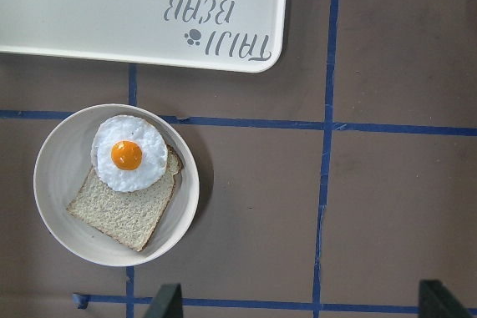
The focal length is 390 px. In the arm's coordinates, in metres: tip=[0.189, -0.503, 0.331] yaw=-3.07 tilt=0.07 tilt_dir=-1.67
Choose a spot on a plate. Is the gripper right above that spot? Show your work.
Plate: pixel (54, 201)
Going straight down, the gripper lands at: (276, 184)
Gap right in the picture ≈ -0.275 m
Gap up in the picture ≈ -0.012 m
Picture right, in the arm's axes = (cos(yaw), sin(yaw)) = (cos(-3.07), sin(-3.07)) = (-0.997, -0.072)
Picture up, in the arm's axes = (-sin(yaw), cos(yaw)) = (0.072, -0.997)
Move = gap right * picture right + gap up * picture up = -0.275 * (-0.997, -0.072) + (-0.012) * (0.072, -0.997) = (0.273, 0.032) m
Target = tip + move = (0.189, -0.503) + (0.273, 0.032) = (0.462, -0.471) m
Length of the move = sqrt(0.273^2 + 0.032^2) = 0.275 m
Lined up (within 0.02 m)? 0.275 >= 0.02, so no
